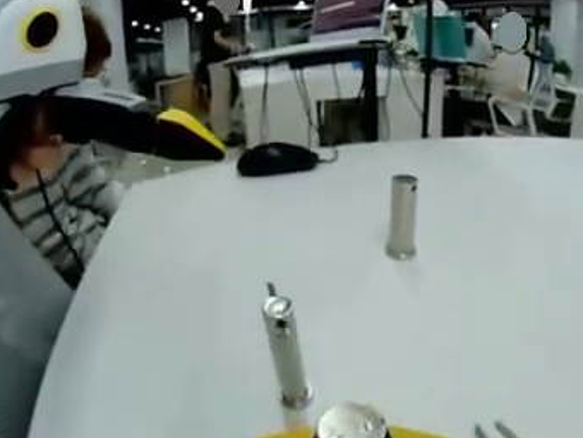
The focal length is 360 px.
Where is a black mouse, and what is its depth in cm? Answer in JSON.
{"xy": [273, 158], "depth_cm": 45.1}
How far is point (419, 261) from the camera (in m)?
0.284
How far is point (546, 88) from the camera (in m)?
2.799
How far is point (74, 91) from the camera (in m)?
0.161
